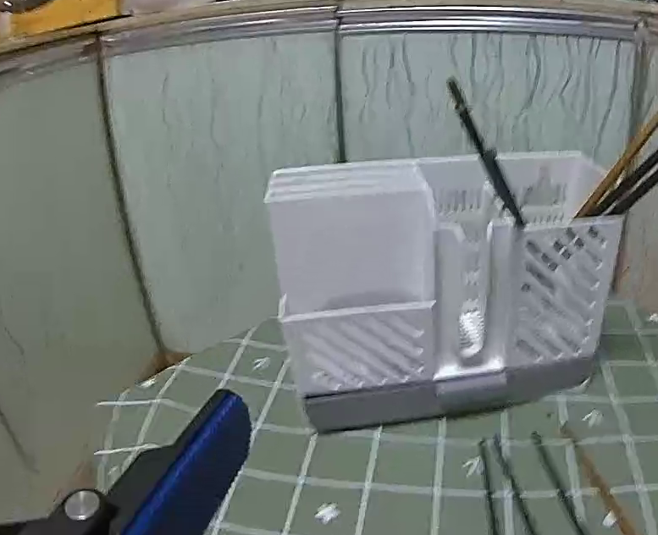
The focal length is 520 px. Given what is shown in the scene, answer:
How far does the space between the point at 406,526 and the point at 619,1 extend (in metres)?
0.712

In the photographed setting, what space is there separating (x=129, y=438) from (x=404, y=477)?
0.754ft

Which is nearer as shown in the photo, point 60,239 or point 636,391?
point 636,391

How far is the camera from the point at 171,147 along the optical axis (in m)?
0.880

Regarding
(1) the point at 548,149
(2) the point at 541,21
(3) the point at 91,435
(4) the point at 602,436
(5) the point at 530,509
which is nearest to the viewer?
(5) the point at 530,509

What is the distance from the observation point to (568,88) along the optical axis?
66.5 cm

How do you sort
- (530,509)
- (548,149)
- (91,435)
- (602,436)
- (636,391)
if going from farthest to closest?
(91,435), (548,149), (636,391), (602,436), (530,509)

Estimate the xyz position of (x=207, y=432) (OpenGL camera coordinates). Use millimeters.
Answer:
(-26, -33, -100)

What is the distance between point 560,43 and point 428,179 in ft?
1.433

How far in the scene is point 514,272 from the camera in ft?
1.087

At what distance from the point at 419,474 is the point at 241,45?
678 millimetres

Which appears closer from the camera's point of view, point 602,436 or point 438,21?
point 602,436

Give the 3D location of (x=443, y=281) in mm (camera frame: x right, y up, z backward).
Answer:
(75, -9, -340)

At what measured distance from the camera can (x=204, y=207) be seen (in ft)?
3.012

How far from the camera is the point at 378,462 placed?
360 mm

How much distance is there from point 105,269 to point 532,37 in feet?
2.739

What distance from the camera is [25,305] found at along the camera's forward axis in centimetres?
72.9

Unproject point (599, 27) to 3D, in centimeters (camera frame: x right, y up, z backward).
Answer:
(36.6, 34.7, -61.0)

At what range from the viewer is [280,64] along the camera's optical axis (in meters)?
0.764

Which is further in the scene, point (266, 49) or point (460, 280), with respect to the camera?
point (266, 49)

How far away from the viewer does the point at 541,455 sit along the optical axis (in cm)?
34.0

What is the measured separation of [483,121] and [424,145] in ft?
0.319

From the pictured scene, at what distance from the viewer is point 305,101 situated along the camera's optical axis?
78.1 centimetres
